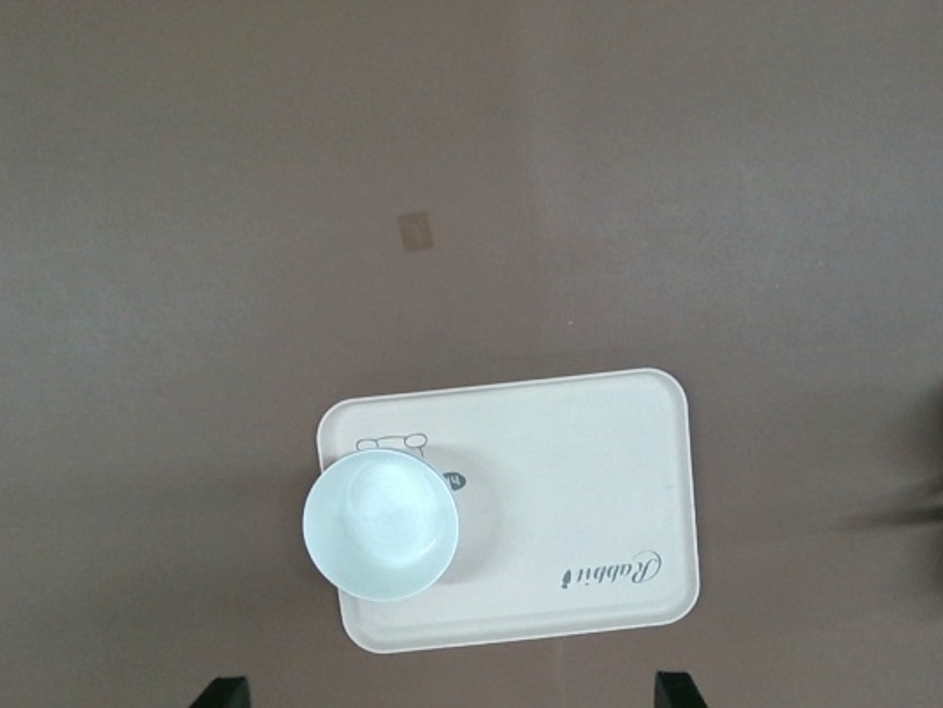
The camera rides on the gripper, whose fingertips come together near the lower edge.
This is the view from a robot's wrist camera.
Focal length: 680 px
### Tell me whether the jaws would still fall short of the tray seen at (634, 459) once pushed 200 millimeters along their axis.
yep

